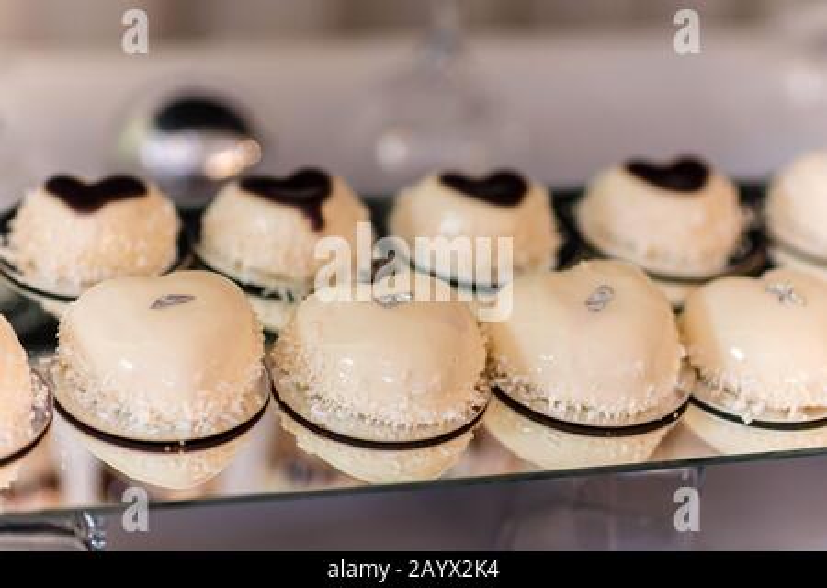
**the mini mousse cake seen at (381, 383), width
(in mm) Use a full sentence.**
Width-wise, the mini mousse cake seen at (381, 383) comes in at 64 mm.

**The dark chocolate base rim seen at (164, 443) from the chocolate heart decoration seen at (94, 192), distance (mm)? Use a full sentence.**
Measured point to point, the dark chocolate base rim seen at (164, 443) and the chocolate heart decoration seen at (94, 192) are 115 mm apart.

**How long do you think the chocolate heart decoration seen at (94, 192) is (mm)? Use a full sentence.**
Taking its longest dimension, the chocolate heart decoration seen at (94, 192) measures about 33 mm.

